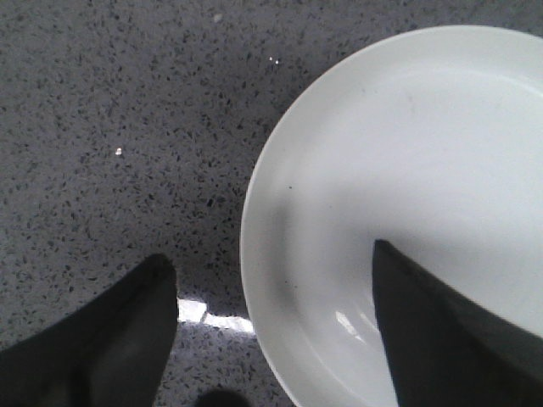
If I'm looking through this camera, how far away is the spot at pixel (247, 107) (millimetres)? 195
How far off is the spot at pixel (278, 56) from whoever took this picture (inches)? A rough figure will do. 8
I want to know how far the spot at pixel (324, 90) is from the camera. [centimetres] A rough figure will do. 18
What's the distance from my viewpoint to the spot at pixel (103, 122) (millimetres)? 196
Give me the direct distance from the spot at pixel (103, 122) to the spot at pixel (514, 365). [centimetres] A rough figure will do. 19
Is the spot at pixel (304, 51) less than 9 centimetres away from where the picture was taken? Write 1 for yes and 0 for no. 0
